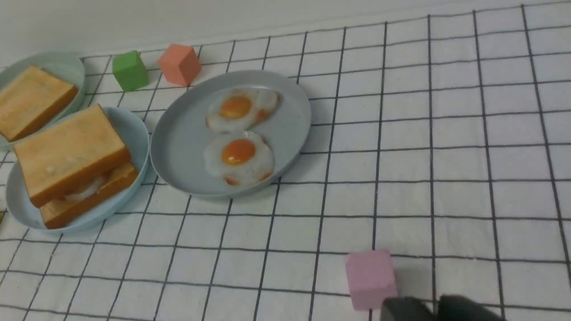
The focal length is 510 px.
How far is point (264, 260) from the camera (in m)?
0.475
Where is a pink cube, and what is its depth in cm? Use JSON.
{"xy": [371, 279], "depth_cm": 39.2}
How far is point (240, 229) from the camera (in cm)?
50.3
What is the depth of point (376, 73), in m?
0.571
